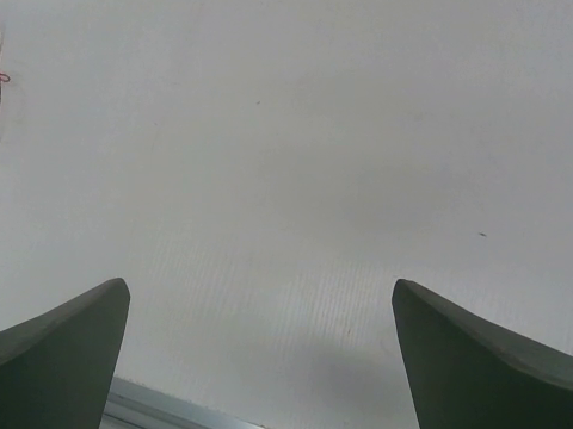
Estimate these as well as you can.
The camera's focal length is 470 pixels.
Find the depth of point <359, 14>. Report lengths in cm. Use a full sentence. From the viewpoint of this photo, point <359, 14> is 41.7 centimeters away.
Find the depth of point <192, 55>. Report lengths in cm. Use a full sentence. Looking through the camera, point <192, 55> is about 44.3 centimeters away.
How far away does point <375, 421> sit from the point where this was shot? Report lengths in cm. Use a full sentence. Point <375, 421> is at a depth of 33.9 centimeters.
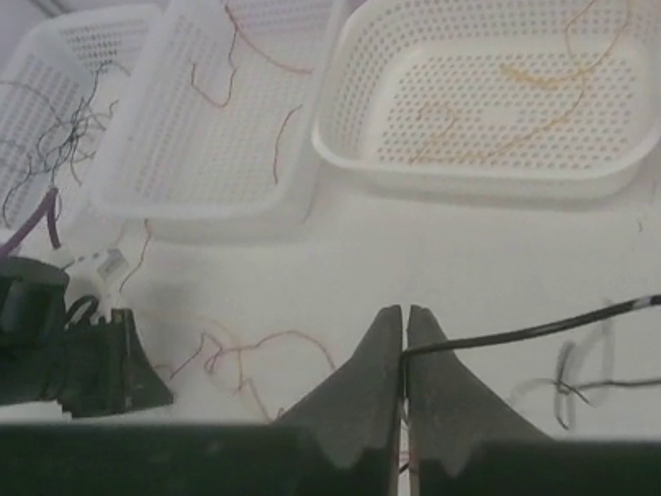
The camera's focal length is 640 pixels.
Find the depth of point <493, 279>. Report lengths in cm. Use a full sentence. From the viewpoint of this photo, point <493, 279> is 60.7 centimeters away.
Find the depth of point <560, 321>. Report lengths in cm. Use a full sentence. Looking through the camera, point <560, 321> is about 54.6 centimeters away.
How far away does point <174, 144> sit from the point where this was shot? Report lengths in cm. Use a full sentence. Point <174, 144> is at a depth of 84.9 centimeters.
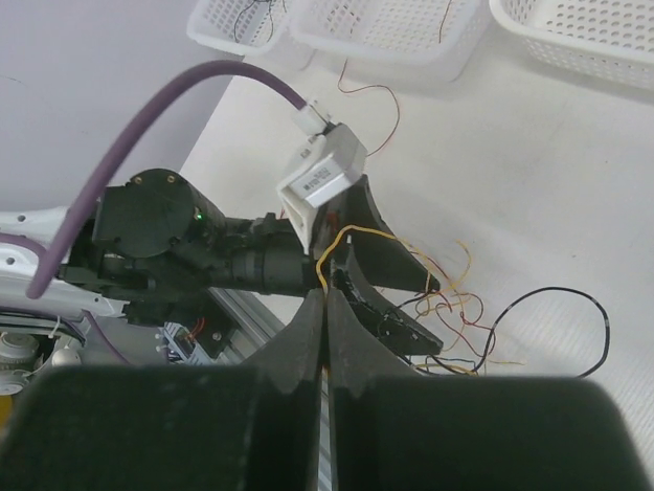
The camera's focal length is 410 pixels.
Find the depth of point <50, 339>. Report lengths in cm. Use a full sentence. From the viewpoint of this photo, point <50, 339> is 95.1 centimeters away.
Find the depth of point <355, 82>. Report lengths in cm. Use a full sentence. Looking through the camera, point <355, 82> is about 62.6 centimeters away.
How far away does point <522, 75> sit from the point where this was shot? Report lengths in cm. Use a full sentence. Point <522, 75> is at a depth of 48.3 centimeters.
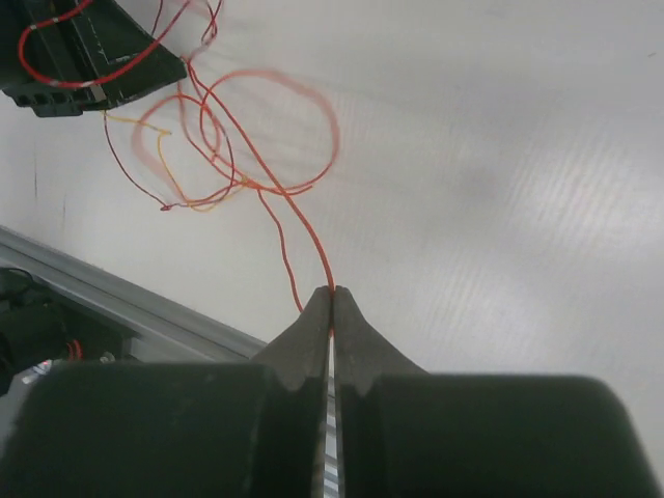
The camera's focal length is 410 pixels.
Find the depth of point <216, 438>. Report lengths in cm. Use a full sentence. From the viewpoint of this photo, point <216, 438> is 3.0 centimeters away.
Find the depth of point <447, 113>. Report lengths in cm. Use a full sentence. Looking through the camera, point <447, 113> is about 25.8 centimeters away.
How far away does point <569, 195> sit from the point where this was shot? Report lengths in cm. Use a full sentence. Point <569, 195> is at a depth of 24.4 centimeters.
